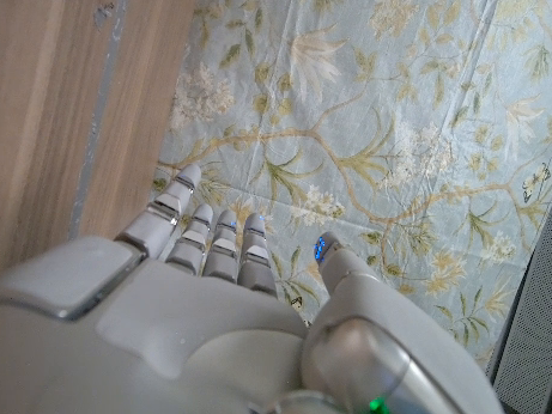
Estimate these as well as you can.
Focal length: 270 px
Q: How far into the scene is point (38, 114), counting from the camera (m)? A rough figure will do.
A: 0.15m
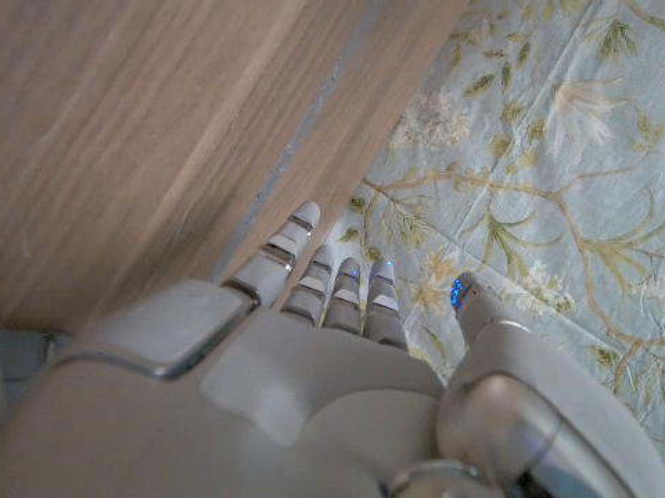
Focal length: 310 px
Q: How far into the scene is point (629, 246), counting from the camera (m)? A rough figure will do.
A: 0.39m
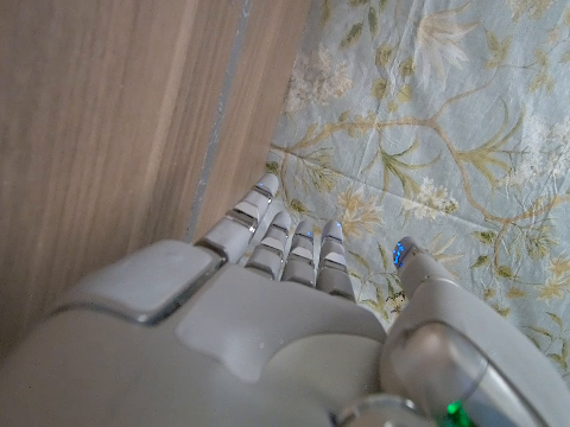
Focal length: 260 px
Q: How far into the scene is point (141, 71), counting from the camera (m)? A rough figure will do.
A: 0.15m
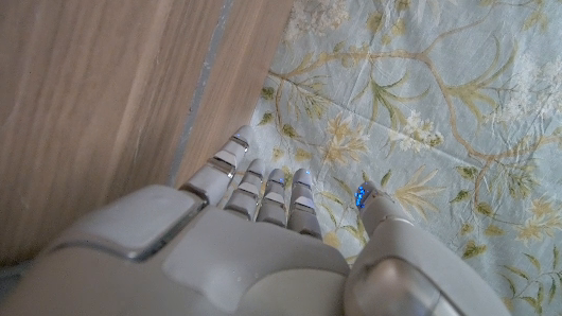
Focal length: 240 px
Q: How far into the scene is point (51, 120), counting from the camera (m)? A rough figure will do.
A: 0.12m
